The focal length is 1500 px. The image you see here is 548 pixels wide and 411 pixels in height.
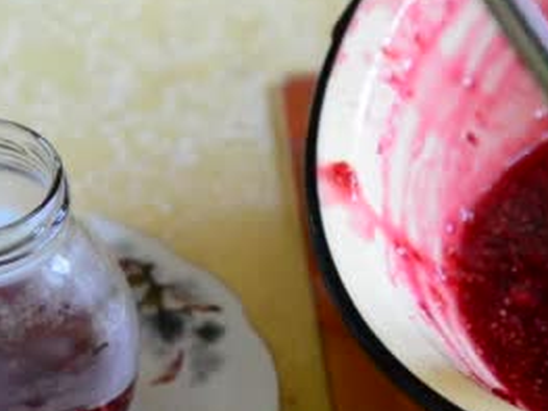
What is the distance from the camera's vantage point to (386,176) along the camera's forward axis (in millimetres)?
782

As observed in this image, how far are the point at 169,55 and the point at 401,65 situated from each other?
0.82ft

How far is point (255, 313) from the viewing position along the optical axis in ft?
2.79

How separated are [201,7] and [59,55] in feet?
0.36

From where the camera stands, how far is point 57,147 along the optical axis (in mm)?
951

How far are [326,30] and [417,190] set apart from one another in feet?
0.80

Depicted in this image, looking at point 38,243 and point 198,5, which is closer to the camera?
point 38,243

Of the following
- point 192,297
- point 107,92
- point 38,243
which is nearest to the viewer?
point 38,243

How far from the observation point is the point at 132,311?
0.75 metres

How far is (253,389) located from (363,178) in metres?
0.12

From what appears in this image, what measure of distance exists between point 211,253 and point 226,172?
73 millimetres

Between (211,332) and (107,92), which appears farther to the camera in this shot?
(107,92)

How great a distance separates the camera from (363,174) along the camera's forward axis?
2.47 feet

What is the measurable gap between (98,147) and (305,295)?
0.18 metres

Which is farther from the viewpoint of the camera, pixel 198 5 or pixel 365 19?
pixel 198 5

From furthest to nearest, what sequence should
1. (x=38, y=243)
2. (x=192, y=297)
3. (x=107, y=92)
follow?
(x=107, y=92) → (x=192, y=297) → (x=38, y=243)

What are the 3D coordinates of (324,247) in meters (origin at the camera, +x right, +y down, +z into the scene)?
(0.02, 0.02, 0.69)

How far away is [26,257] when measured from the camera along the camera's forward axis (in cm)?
69

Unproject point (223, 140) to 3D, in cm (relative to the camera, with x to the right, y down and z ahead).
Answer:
(-3, -4, 96)

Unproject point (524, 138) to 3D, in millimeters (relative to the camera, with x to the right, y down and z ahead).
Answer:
(150, -40, 911)

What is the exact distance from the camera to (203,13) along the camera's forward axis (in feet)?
3.46

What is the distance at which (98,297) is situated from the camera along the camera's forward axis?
728 mm

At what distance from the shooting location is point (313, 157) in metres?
0.73
